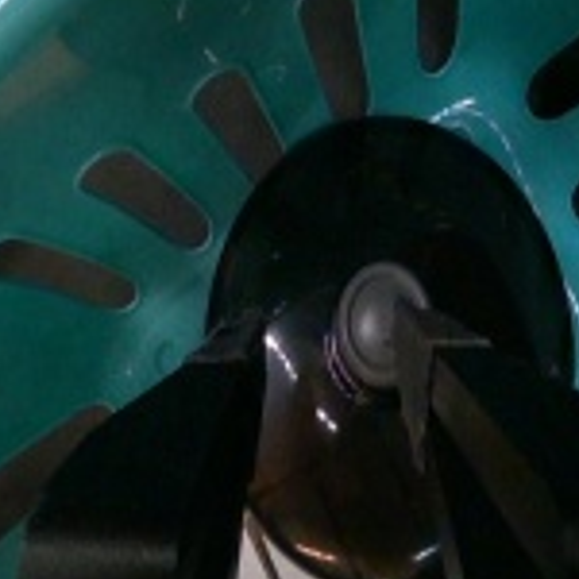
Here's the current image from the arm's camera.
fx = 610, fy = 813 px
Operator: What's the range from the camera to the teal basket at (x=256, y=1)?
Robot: approx. 0.147 m
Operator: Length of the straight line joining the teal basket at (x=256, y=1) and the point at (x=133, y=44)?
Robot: approx. 0.032 m
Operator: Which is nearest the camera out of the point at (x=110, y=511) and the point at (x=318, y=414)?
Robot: the point at (x=110, y=511)
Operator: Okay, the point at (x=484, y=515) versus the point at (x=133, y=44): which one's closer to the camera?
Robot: the point at (x=484, y=515)
